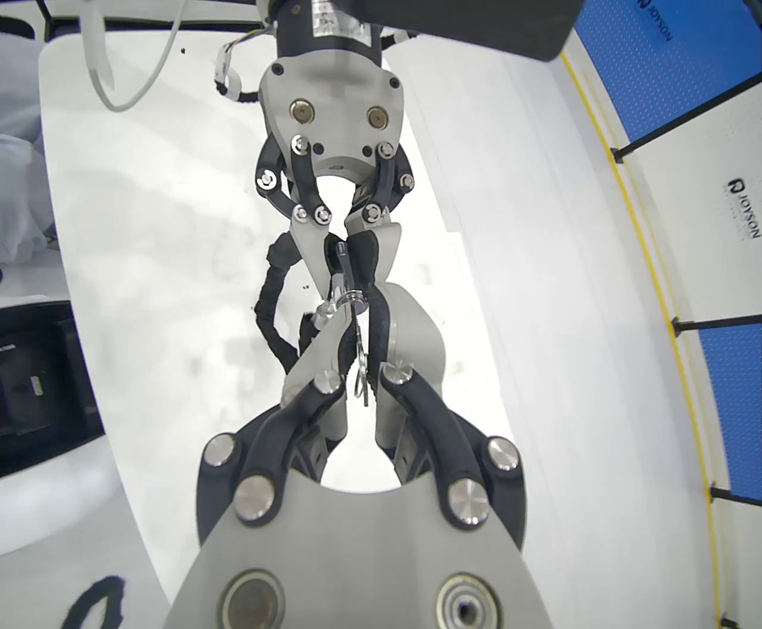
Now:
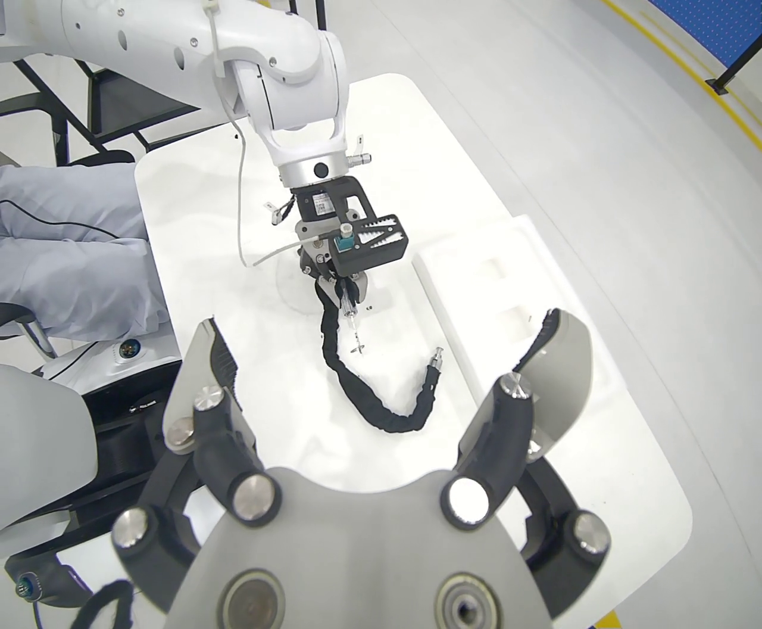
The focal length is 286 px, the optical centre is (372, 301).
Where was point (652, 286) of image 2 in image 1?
[526, 305]
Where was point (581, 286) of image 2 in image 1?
[476, 294]
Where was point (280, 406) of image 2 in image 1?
[193, 374]
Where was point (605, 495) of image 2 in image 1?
hidden
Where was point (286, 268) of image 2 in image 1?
[220, 225]
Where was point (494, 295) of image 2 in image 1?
[420, 298]
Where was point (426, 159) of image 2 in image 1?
hidden
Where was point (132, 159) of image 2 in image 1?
[32, 35]
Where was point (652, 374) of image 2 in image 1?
[511, 374]
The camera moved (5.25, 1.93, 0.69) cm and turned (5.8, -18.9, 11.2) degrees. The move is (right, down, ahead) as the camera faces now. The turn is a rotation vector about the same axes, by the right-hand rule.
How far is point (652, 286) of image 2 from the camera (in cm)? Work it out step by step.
Same point in image 1: (526, 305)
Lens distortion: too large to triangulate
Depth: about 116.1 cm
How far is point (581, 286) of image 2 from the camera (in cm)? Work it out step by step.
Same point in image 1: (476, 294)
Lens distortion: too large to triangulate
Depth: about 115.2 cm
